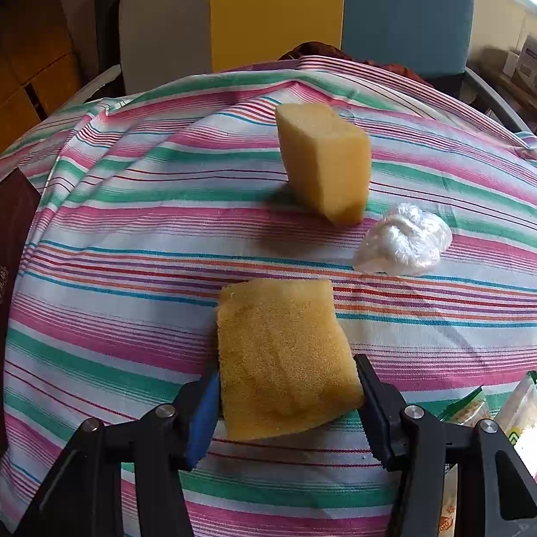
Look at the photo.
The picture puts the tilted sponge block at a depth of 122 mm.
The picture puts the striped tabletop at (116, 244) at a depth of 160 mm.
The picture puts the flat yellow sponge at a depth of 104 mm.
From the image, the width of the flat yellow sponge is estimated at 54 mm.
